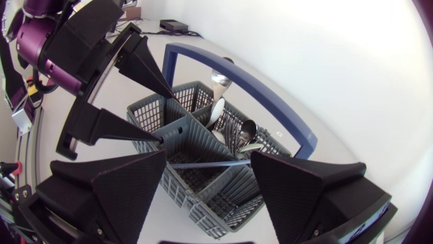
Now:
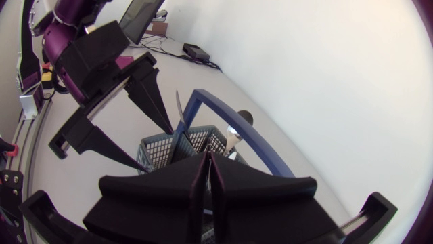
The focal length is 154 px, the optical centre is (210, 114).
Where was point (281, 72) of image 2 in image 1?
[261, 26]
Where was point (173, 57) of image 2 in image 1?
[152, 35]
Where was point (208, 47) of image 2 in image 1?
[184, 18]
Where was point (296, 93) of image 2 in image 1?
[281, 43]
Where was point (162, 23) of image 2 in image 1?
[134, 7]
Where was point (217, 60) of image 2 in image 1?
[196, 28]
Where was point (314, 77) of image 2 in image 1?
[295, 25]
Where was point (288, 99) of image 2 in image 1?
[273, 50]
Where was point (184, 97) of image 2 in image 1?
hidden
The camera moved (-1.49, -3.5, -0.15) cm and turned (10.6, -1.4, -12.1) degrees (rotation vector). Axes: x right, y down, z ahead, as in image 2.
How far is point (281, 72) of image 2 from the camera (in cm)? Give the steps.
Same point in image 1: (261, 26)
Lens distortion: too large to triangulate
Depth by eye ≈ 66.0 cm
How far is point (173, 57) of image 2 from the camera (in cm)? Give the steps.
Same point in image 1: (152, 35)
Lens distortion: too large to triangulate
Depth by eye ≈ 91.1 cm
